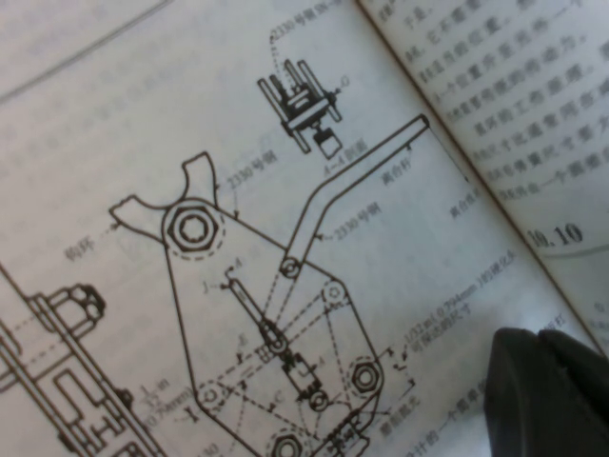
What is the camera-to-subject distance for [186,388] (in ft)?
0.34

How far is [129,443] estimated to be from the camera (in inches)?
3.97

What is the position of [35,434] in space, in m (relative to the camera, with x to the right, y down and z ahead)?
(-0.044, 0.033, 0.096)

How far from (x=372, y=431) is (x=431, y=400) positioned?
15 millimetres

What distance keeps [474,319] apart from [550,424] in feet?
0.16

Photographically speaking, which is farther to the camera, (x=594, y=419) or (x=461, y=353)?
(x=461, y=353)

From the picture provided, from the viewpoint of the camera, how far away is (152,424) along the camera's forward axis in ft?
0.34

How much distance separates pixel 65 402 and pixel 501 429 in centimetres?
7.6

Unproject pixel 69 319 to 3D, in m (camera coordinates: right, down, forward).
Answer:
(-0.039, 0.014, 0.099)

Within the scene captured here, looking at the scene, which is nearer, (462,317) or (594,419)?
(594,419)

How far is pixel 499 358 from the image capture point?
4.20 inches

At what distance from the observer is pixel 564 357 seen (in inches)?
3.92

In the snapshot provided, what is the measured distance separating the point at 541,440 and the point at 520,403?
1.3 centimetres

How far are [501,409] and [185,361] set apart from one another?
0.188 feet

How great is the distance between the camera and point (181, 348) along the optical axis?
10.4cm

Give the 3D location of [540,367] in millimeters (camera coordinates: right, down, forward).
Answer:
(40, 22, 96)

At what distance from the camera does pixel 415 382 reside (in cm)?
11.9

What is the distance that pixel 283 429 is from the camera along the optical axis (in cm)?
10.9

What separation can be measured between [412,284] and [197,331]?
0.04 meters

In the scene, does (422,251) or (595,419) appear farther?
(422,251)

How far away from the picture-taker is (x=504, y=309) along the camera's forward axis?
0.431ft
